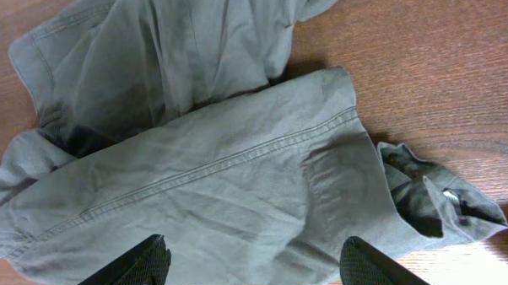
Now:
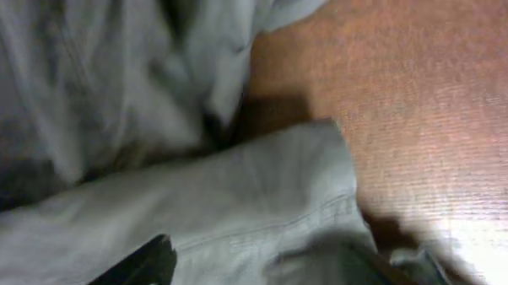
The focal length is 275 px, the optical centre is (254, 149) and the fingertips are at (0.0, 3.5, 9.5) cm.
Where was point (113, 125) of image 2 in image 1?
[211, 76]
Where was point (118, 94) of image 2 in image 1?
[216, 56]
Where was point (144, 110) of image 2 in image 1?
[232, 64]
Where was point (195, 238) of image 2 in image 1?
[259, 140]
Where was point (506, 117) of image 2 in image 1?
[454, 61]
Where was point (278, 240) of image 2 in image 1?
[310, 141]
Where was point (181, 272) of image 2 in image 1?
[250, 163]
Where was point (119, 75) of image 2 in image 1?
[219, 44]
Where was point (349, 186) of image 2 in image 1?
[353, 100]
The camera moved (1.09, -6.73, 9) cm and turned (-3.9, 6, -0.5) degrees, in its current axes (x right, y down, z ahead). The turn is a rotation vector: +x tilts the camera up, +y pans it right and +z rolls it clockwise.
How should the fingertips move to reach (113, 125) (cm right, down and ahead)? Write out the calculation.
Same point in image 1: (211, 76)
Lens distortion: small
With the camera's turn undone = (211, 76) rotated by (3.9, -6, 0.5) degrees = (180, 53)
Shift in y = 53 - 125 = -72 px
Pixels from centre = 53 - 149 = -96 px
Depth = (focal length * move down - pixels from centre * move ahead) / shift = (275 * (-6.73) - (-96) * 9) / (-72) = (-1850.75 - (-864)) / (-72) = -986.75 / (-72) = 13.7 cm
Right of the camera = (x - centre x) * depth / focal length = (113 - 254) * 13.7 / 275 = -7.0 cm
Down from the camera = (y - centre y) * depth / focal length = (125 - 149) * 13.7 / 275 = -1.2 cm
From the fingertips = (right, down, depth) - fingertips = (-7.0, -1.2, 13.7) - (0.0, 3.5, 9.5) = (-7.0, -4.7, 4.2) cm
Would closing now pinch that exact spot? no
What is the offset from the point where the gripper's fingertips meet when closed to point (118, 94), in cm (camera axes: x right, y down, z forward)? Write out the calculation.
Same point in image 1: (216, 56)
Lens distortion: small
With the camera's turn undone = (216, 56) rotated by (3.9, -6, 0.5) degrees = (186, 32)
Shift in x = 186 - 118 = 68 px
Pixels from centre = 186 - 254 = -68 px
Depth = (focal length * move right - pixels from centre * move ahead) / shift = (275 * 1.09 - (-68) * 9) / 68 = (299.75 - (-612)) / 68 = 911.75 / 68 = 13.4 cm
Right of the camera = (x - centre x) * depth / focal length = (118 - 254) * 13.4 / 275 = -6.6 cm
Down from the camera = (y - centre y) * depth / focal length = (94 - 149) * 13.4 / 275 = -2.7 cm
From the fingertips = (right, down, depth) - fingertips = (-6.6, -2.7, 13.4) - (0.0, 3.5, 9.5) = (-6.6, -6.2, 3.9) cm
Would closing now pinch that exact spot? no
